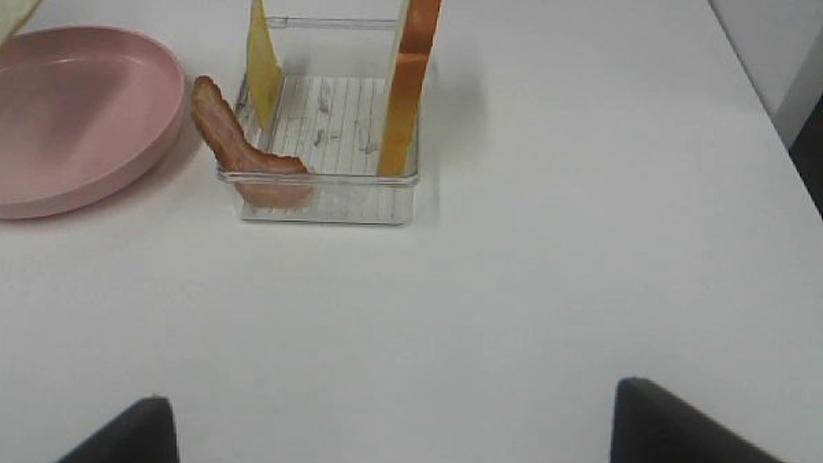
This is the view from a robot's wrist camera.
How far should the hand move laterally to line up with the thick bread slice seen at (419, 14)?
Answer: right: 29 mm
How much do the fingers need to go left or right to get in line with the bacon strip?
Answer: left: 100 mm
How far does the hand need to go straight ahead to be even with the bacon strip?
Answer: approximately 338 mm
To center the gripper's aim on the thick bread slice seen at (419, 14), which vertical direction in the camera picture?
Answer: up
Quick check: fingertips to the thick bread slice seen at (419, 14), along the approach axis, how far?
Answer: approximately 348 mm
